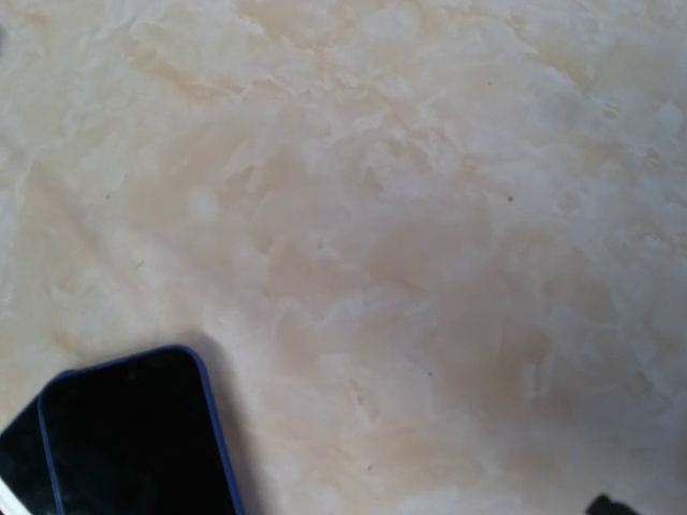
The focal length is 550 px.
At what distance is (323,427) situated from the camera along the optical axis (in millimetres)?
206

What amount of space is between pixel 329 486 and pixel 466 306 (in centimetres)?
8.8

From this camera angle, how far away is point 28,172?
240 millimetres

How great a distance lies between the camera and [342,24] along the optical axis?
0.25 m

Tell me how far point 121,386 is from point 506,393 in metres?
0.15

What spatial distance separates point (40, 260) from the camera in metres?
0.23

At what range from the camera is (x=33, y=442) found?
0.20 meters

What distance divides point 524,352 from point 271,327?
101mm

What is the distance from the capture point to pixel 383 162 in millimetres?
231

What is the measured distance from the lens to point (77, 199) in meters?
0.23

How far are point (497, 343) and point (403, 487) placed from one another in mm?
67

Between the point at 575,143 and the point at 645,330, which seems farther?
the point at 575,143

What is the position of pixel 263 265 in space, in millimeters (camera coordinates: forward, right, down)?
(222, -30, 3)

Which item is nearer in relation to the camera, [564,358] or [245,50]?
[564,358]

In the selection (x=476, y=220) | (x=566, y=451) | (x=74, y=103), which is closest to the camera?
(x=566, y=451)

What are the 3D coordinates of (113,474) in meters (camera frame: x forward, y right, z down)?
(0.190, -0.085, 0.082)

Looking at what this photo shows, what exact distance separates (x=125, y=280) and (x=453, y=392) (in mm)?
143

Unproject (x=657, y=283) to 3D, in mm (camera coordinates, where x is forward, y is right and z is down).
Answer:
(212, 135, 11)

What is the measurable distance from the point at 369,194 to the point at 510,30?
10.9cm

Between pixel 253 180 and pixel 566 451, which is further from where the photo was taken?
pixel 253 180

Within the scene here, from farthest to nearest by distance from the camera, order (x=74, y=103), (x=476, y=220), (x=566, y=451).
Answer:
(x=74, y=103) > (x=476, y=220) > (x=566, y=451)

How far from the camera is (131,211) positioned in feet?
0.76

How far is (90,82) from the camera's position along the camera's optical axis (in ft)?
0.82
